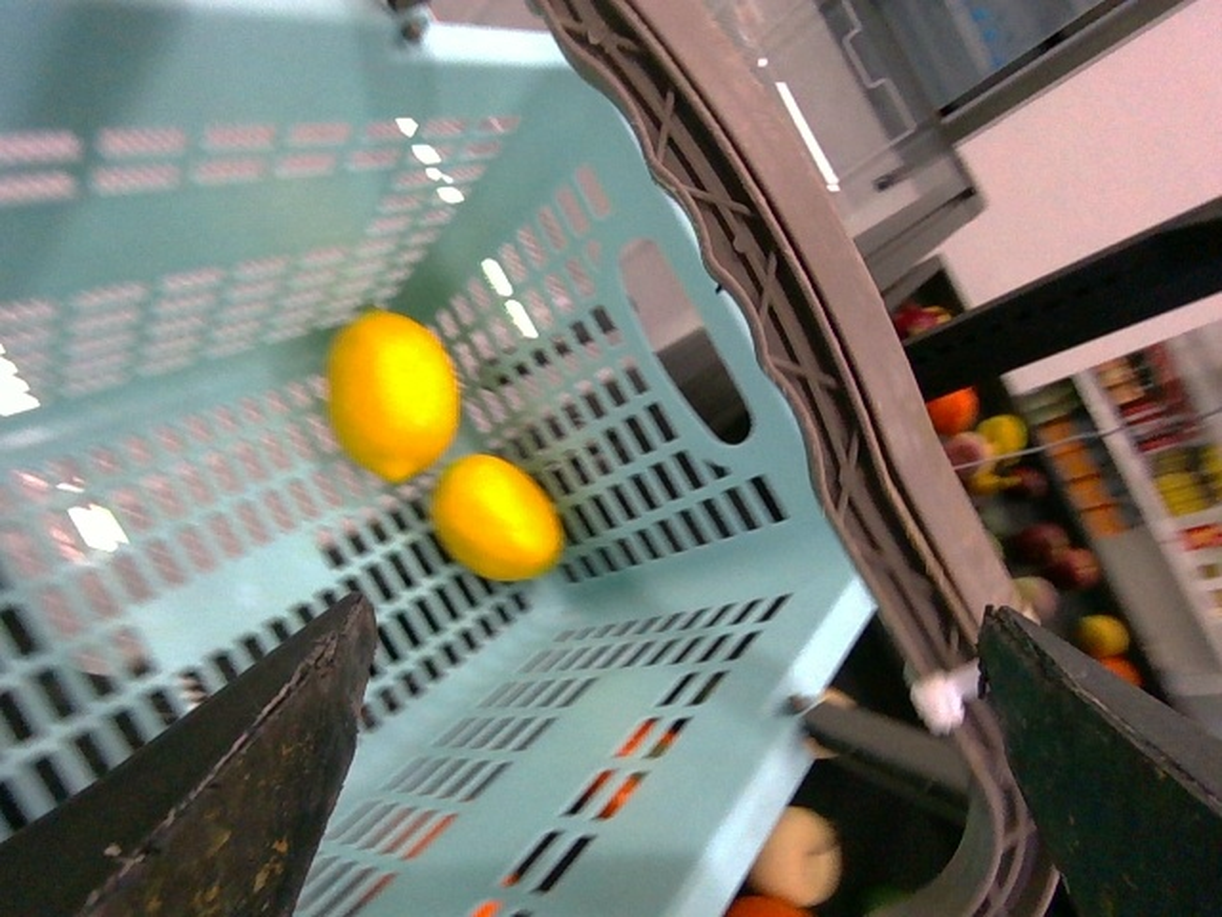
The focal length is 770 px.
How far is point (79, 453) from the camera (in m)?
0.33
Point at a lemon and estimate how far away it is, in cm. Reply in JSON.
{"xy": [392, 381], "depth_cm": 37.0}
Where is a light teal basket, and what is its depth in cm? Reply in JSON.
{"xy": [231, 172], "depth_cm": 25.6}
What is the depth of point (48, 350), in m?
0.28
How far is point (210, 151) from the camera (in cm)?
24.3
